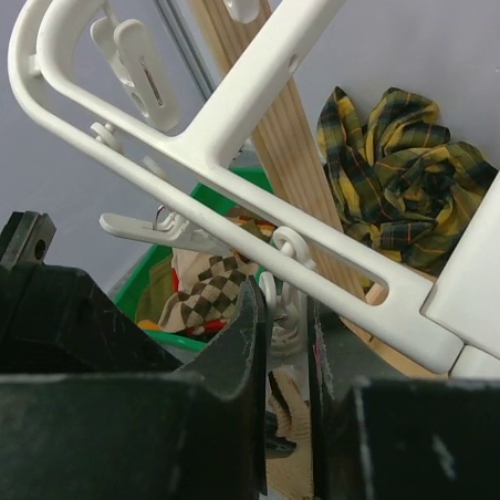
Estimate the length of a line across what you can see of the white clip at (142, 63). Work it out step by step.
Physical size ≈ 1.9 cm
Edges: (119, 78), (157, 54)
Size in the image = √((157 - 119)² + (78 - 54)²) = 45 px
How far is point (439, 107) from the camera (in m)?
0.677
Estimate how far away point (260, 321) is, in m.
0.109
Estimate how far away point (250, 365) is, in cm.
8.2
